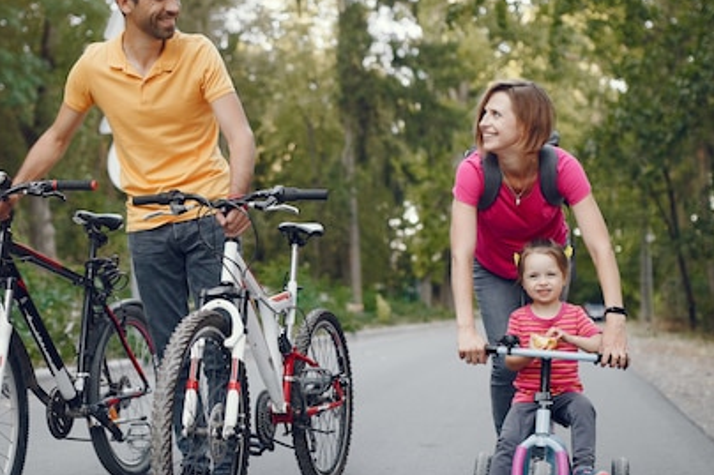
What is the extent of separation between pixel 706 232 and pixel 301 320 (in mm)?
22029

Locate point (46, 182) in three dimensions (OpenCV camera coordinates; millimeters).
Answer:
(-1272, -225, 4492)

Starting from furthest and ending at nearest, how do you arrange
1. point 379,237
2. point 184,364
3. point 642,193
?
1. point 379,237
2. point 642,193
3. point 184,364

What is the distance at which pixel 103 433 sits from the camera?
5.38 metres

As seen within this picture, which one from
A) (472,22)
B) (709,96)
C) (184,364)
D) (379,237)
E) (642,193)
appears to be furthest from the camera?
(379,237)

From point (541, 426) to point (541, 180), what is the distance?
1045mm

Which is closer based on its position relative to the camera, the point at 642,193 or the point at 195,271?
the point at 195,271

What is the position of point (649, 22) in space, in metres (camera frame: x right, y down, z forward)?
(7.01, -5.17, 26.78)

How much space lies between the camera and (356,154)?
3304 centimetres

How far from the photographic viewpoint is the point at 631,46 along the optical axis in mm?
26744

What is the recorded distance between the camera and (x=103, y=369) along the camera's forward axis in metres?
5.22

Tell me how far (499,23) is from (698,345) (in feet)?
33.6

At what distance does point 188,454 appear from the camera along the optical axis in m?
4.12

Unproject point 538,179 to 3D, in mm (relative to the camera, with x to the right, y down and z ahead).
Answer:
(781, -251, 4794)

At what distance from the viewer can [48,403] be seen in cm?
481

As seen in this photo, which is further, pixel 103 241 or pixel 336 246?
pixel 336 246

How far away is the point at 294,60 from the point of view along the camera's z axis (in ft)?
116

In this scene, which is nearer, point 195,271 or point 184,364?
point 184,364

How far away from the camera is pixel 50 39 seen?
32.0m

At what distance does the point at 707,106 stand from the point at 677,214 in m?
9.17

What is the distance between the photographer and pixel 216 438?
4.28 m

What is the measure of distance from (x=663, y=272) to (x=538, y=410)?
31497 millimetres

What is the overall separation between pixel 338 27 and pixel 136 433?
27860 millimetres
